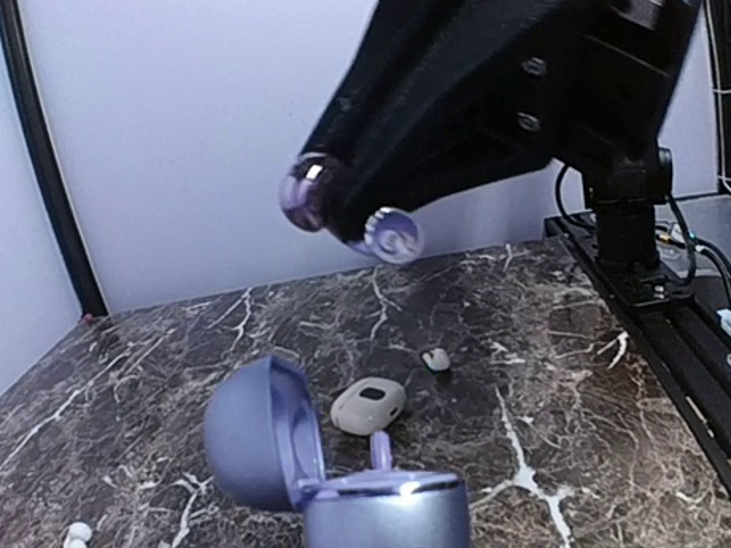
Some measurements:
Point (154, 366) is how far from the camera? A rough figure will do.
56 cm.
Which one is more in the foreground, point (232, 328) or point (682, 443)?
Point (682, 443).
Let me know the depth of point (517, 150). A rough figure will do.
15 cm.
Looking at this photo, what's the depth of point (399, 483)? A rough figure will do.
7 cm.
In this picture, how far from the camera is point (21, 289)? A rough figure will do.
69 cm.
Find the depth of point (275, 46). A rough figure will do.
68 cm.
